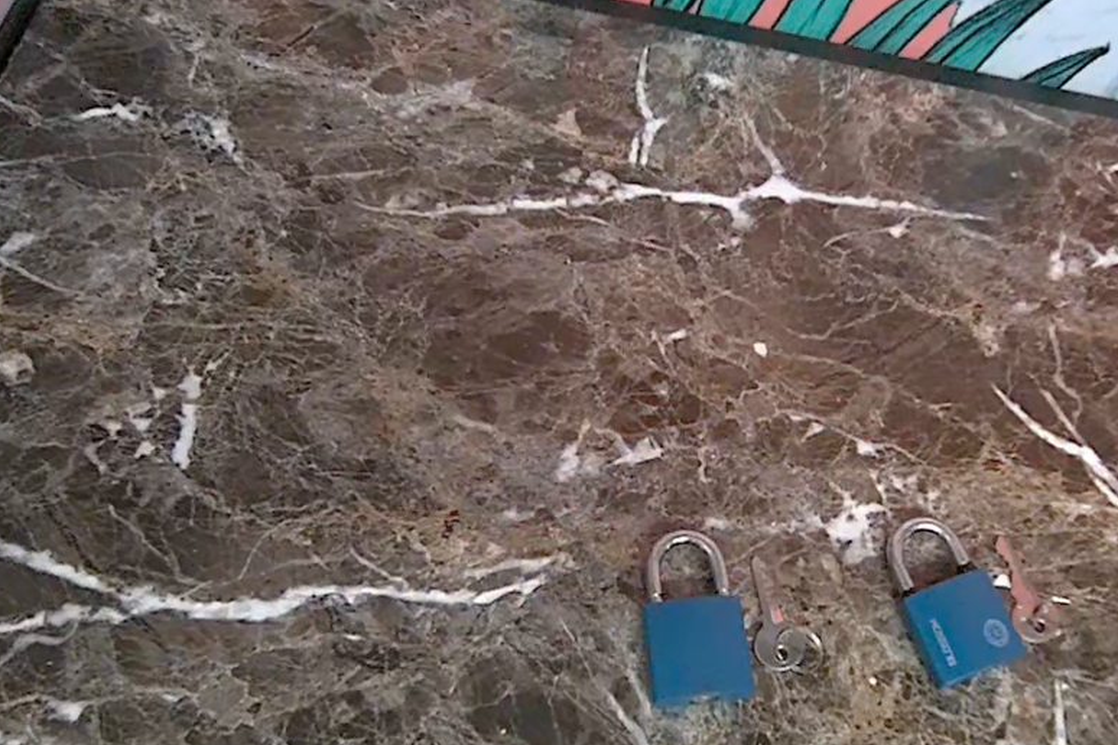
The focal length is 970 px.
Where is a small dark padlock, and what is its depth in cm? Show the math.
Pixel: (956, 615)
Endpoints: (917, 518), (982, 671)
Size in the image = √((982 − 917)² + (671 − 518)²) = 166 px
Real size ≈ 6.4 cm
Distance from the camera = focal length × real size / size in the image = 970 × 6.4 / 166 = 37.4 cm
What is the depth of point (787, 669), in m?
0.37
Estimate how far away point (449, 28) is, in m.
0.48
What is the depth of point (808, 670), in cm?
36.8
